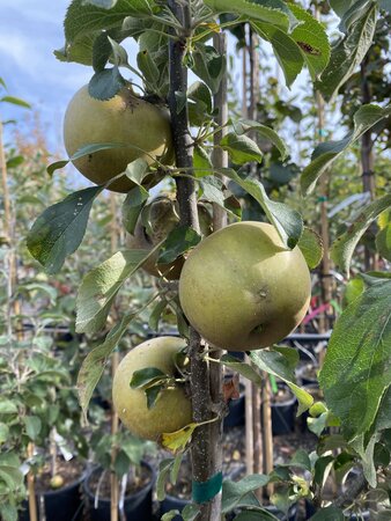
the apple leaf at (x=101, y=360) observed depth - 42 cm
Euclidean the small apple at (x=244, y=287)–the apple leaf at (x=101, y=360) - 10 cm
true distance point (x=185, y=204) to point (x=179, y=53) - 9 cm
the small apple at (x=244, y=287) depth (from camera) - 39 cm
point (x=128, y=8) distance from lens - 40 cm
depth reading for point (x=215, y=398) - 43 cm
